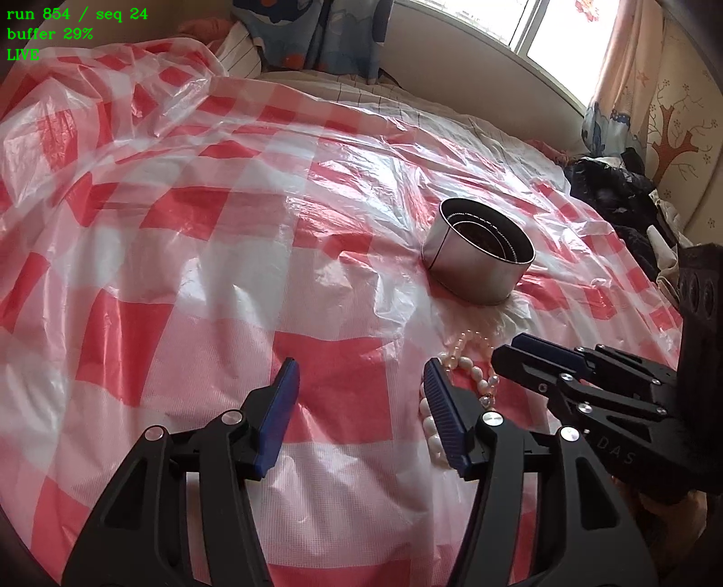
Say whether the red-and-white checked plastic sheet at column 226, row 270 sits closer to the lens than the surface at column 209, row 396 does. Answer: No.
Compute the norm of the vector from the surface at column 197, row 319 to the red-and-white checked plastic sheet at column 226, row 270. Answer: 3.4 cm.
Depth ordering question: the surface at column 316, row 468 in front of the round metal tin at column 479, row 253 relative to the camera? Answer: Yes.
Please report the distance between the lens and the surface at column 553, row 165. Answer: 82.4 cm.
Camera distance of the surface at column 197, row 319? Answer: 12.1 cm.
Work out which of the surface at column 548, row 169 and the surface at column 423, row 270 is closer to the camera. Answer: The surface at column 423, row 270.
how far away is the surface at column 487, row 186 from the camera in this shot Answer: 40.9 cm.
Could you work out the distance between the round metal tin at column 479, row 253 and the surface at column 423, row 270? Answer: 4.8 cm.
